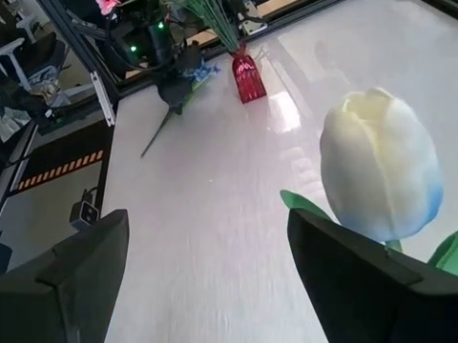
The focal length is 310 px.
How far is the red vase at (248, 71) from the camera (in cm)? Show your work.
Actual size ≈ 4.5 cm
Edge pixels: (234, 77), (256, 68)
Apparent size = √((256 - 234)² + (77 - 68)²) = 24 px
Distance from the camera = focal length × actual size / apparent size = 310 × 4.5 / 24 = 58.1 cm
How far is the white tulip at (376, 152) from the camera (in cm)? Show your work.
Actual size ≈ 4.5 cm
Edge pixels: (364, 92), (394, 240)
Apparent size = √((394 - 364)² + (240 - 92)²) = 151 px
Distance from the camera = focal length × actual size / apparent size = 310 × 4.5 / 151 = 9.2 cm
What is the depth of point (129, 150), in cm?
71.4
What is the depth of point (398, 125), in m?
0.08
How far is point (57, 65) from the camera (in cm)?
265.9
